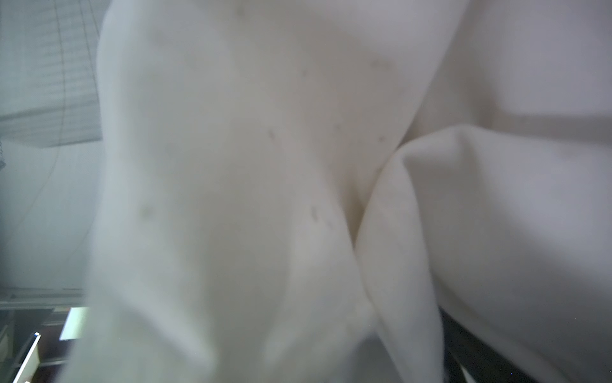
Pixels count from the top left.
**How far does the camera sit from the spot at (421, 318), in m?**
0.084m.

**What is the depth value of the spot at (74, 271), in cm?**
53.5cm.

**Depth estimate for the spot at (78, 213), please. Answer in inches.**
17.8in.

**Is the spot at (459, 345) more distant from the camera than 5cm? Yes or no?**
Yes.

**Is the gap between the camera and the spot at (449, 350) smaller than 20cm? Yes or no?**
Yes.

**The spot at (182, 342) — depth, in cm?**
7.5cm.

